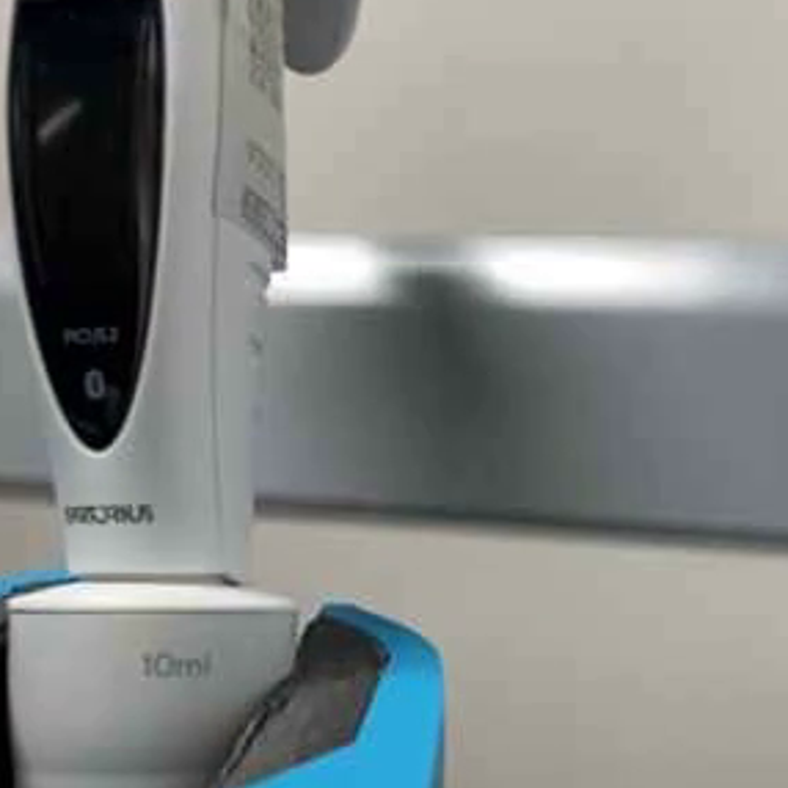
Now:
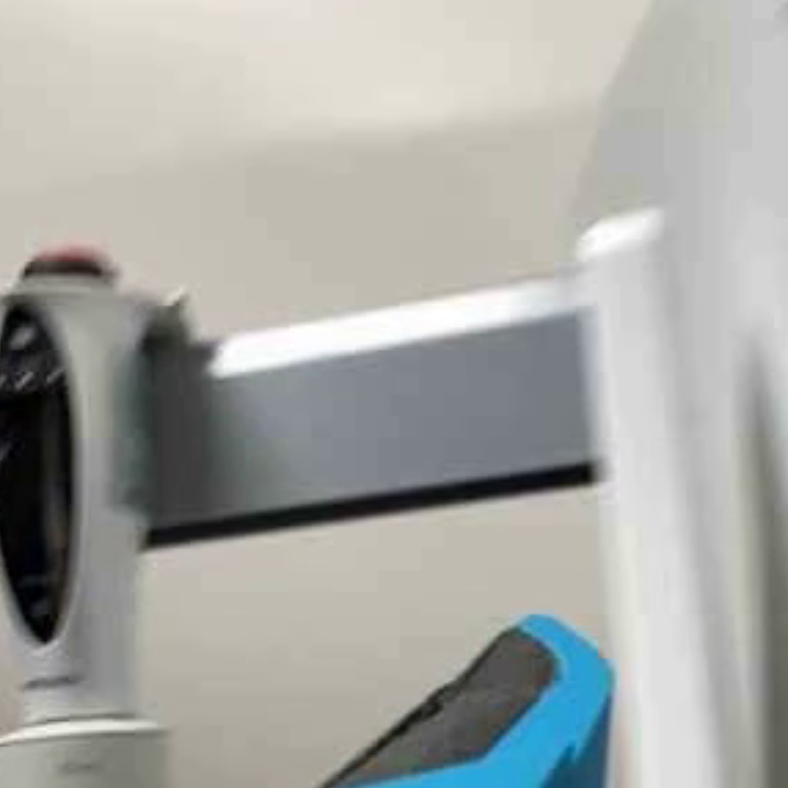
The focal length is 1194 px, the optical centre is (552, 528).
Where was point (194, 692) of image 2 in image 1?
[300, 540]
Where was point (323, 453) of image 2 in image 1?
[723, 459]
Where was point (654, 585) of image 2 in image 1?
out of view
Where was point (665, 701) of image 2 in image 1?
out of view
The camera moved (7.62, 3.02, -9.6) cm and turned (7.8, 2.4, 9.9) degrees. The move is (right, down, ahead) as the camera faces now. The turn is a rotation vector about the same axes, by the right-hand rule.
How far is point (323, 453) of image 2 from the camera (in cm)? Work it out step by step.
In image 1: (723, 459)
Lens distortion: small
With the camera's turn undone = (723, 459) rotated by (-7.8, -2.4, -9.9) degrees = (672, 597)
Parallax in x = 672 - 323 = 349 px
Pixels from centre = 672 - 552 = 120 px
Depth = (focal length * move right - pixels from centre * move ahead) / parallax = (1194 * 7.62 - 120 * (-9.6)) / 349 = (9098.28 - (-1152)) / 349 = 10250.28 / 349 = 29.4 cm
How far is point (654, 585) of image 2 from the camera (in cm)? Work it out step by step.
In image 1: out of view, so can't triangulate
Estimated depth ~ 26.0 cm
